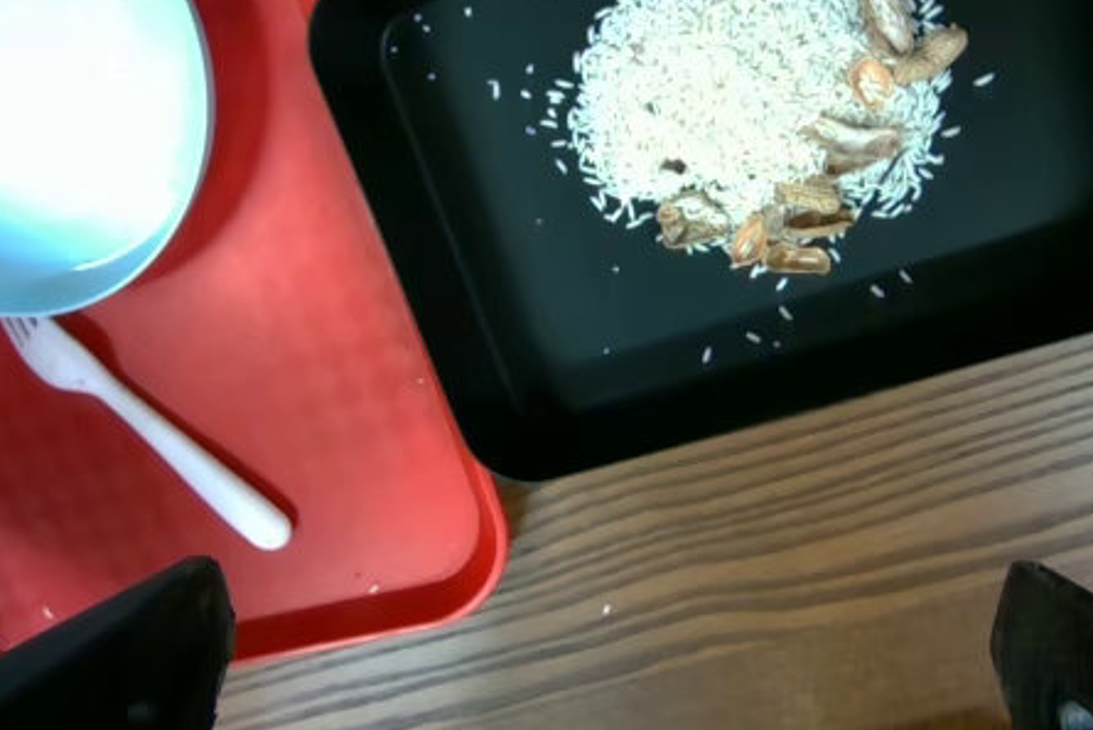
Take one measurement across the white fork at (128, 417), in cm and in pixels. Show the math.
True size ≈ 14.6 cm
Edges: (11, 319), (280, 544)
Size in the image = √((280 - 11)² + (544 - 319)²) = 351 px
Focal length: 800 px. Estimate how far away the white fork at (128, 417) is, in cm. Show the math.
Depth = focal length × true size / size in the image = 800 × 14.6 / 351 = 33.3 cm
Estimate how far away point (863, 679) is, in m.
0.345
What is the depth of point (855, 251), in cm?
29.5
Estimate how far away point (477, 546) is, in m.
0.342
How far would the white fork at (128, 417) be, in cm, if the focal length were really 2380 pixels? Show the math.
Depth = focal length × true size / size in the image = 2380 × 14.6 / 351 = 99.0 cm
